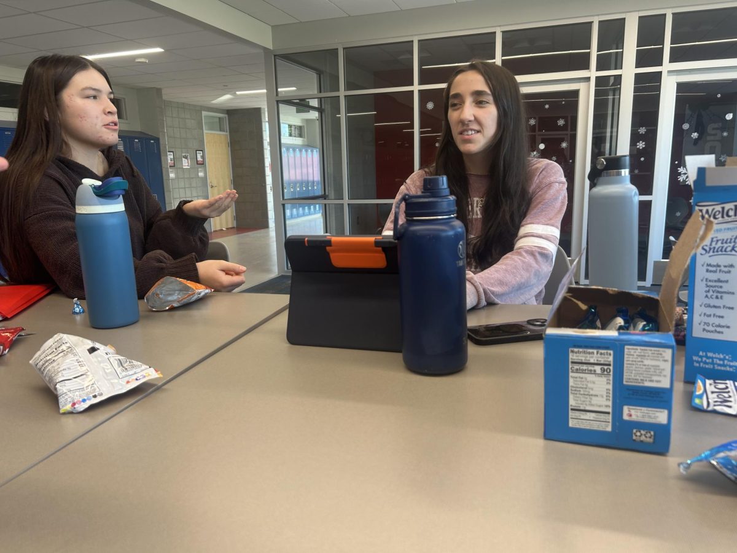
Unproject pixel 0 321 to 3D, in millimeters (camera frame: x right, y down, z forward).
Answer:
(-815, 99, 1116)

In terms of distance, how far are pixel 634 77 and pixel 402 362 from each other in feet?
14.8

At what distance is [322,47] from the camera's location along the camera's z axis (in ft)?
16.8

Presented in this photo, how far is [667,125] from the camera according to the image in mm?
4344

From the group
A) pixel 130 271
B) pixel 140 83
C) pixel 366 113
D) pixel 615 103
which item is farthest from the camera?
pixel 140 83

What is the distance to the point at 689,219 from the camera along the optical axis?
2.02ft

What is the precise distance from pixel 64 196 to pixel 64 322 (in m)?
0.42

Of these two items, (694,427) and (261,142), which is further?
(261,142)

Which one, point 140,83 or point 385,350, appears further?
point 140,83

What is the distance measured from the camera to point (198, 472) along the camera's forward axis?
52cm

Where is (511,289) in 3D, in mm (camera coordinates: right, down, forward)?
(321, 30, 1128)

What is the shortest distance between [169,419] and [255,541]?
0.89 ft

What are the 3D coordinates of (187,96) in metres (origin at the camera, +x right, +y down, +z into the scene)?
(-3.14, -3.12, 8.74)

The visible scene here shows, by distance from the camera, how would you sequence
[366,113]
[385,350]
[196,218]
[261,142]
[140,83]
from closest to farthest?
[385,350] → [196,218] → [366,113] → [140,83] → [261,142]

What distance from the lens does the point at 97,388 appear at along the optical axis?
2.26ft

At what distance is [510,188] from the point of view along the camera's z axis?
1.42 meters

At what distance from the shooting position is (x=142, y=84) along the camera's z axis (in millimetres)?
7613

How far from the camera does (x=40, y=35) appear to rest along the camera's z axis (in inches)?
193

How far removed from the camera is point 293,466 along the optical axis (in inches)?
20.7

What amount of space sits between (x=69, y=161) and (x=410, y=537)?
4.54 feet

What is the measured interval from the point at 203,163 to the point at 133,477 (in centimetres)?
1008

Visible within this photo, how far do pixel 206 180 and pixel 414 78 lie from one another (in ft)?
20.3

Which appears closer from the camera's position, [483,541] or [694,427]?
[483,541]
